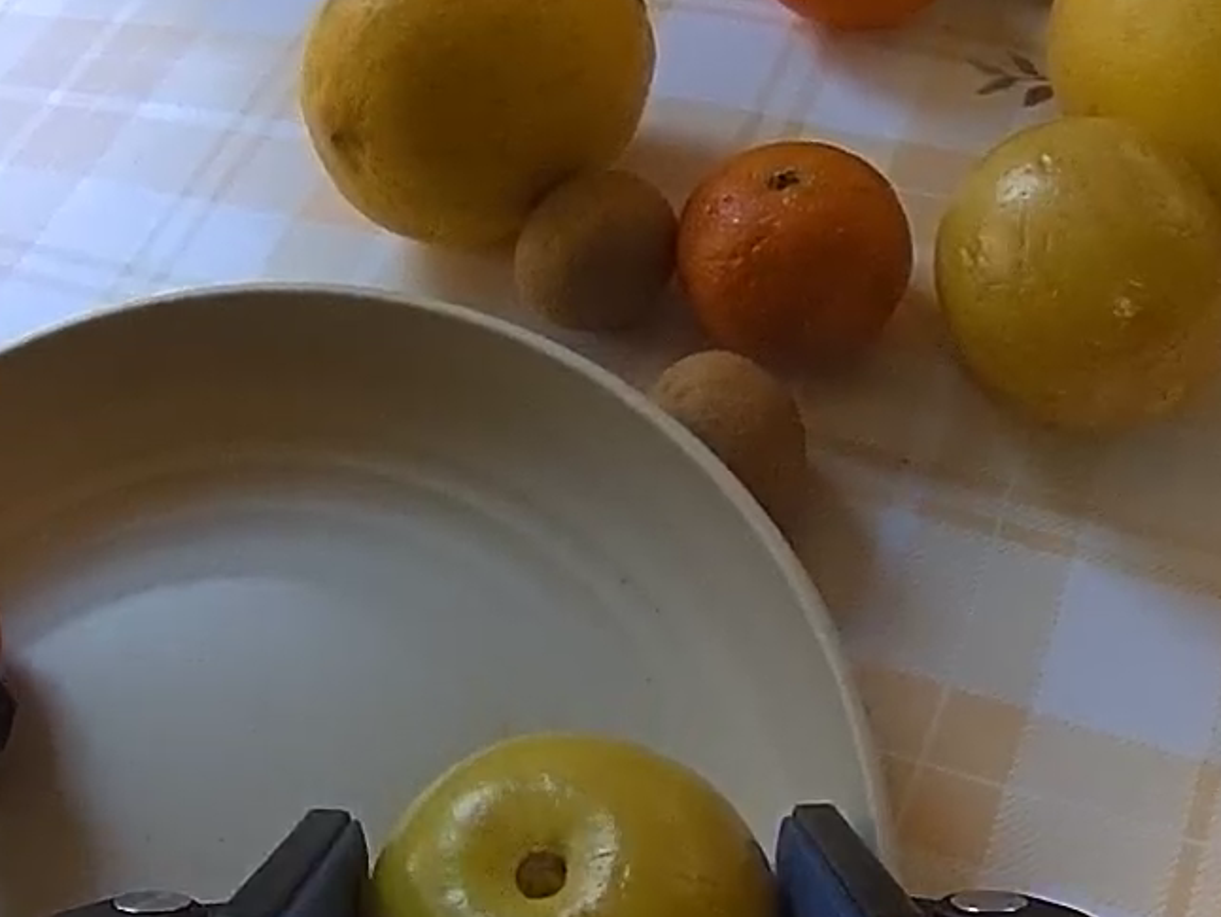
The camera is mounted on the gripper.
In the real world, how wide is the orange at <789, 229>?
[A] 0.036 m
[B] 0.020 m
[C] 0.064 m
A
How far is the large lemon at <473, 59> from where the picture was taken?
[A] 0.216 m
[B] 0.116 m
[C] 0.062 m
A
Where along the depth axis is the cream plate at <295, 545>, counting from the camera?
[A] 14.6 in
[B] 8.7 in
B
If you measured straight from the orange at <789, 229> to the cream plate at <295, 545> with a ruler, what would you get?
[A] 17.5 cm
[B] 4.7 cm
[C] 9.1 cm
C
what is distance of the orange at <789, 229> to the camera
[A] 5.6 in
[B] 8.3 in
B
